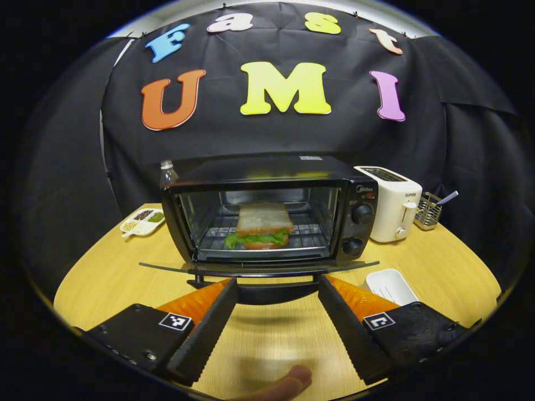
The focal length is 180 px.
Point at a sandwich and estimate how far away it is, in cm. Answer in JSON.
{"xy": [263, 229], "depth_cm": 29.3}
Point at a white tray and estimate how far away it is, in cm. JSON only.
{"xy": [145, 227], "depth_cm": 39.6}
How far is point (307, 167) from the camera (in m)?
0.282
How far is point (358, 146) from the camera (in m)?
0.585
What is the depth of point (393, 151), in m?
0.585
